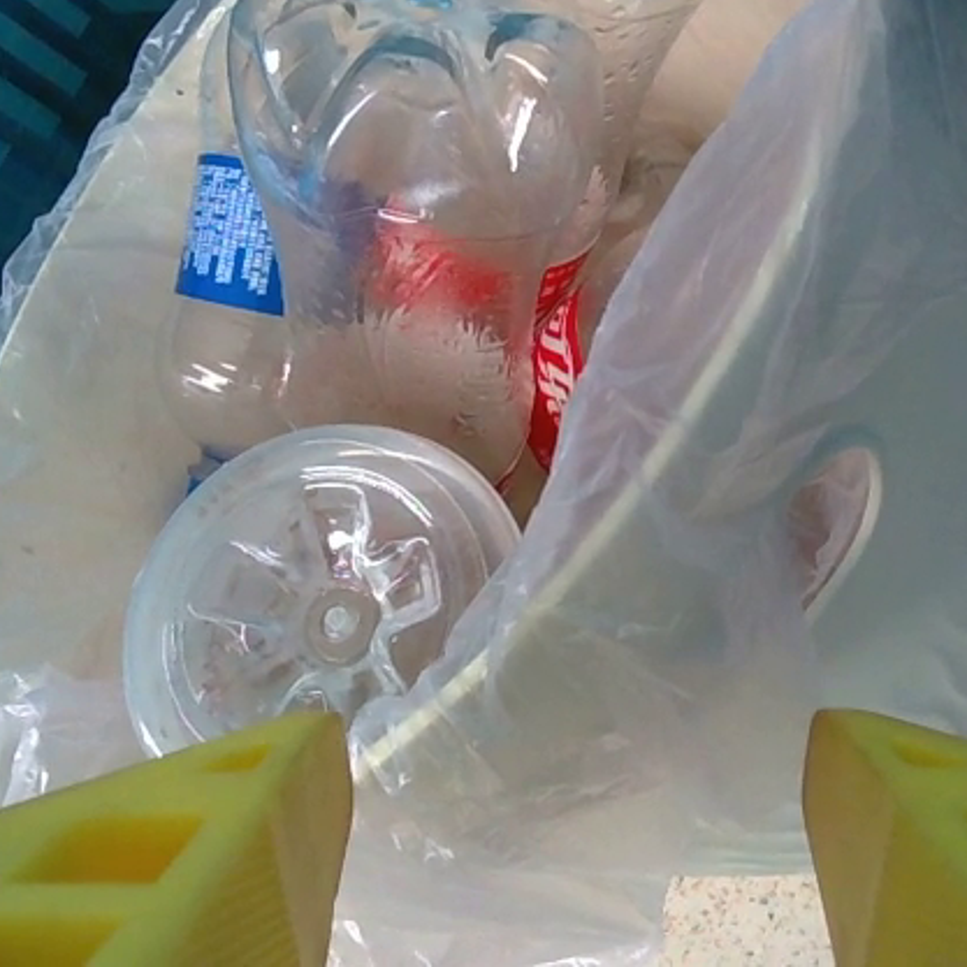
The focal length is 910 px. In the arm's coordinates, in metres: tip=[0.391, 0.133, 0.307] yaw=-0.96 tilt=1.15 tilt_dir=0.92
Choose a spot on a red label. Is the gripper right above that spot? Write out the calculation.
Red label: pixel (555, 346)
Going straight down, the gripper lands at: (784, 828)
Error right in the image ≈ -0.051 m
Error up in the image ≈ 0.121 m
Image right, in the arm's axes = (cos(yaw), sin(yaw)) = (cos(-0.96), sin(-0.96)) = (0.574, -0.819)
Image up, in the arm's axes = (-sin(yaw), cos(yaw)) = (0.819, 0.574)
Move = error right × image right + error up × image up = -0.051 × (0.574, -0.819) + 0.121 × (0.819, 0.574) = (0.070, 0.111) m
Target = tip + move = (0.391, 0.133) + (0.070, 0.111) = (0.461, 0.244) m
Length of the move = √(0.070² + 0.111²) = 0.131 m
Lined up (within 0.02 m)? 0.131 ≥ 0.02, so no
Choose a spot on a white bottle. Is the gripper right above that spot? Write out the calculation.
White bottle: pixel (226, 342)
Going straight down, the gripper lands at: (784, 828)
Error right in the image ≈ -0.145 m
Error up in the image ≈ 0.144 m
Image right, in the arm's axes = (cos(yaw), sin(yaw)) = (cos(-0.96), sin(-0.96)) = (0.574, -0.819)
Image up, in the arm's axes = (-sin(yaw), cos(yaw)) = (0.819, 0.574)
Move = error right × image right + error up × image up = -0.145 × (0.574, -0.819) + 0.144 × (0.819, 0.574) = (0.035, 0.201) m
Target = tip + move = (0.391, 0.133) + (0.035, 0.201) = (0.426, 0.334) m
Length of the move = √(0.035² + 0.201²) = 0.204 m
Lined up (within 0.02 m)? 0.204 ≥ 0.02, so no
